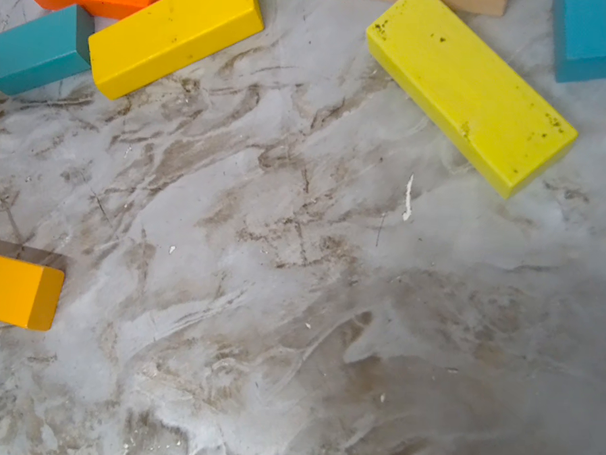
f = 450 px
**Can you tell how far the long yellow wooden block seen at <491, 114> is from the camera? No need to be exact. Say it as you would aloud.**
one hundred seventy-two millimetres

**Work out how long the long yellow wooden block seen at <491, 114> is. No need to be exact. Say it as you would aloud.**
eighty-nine millimetres

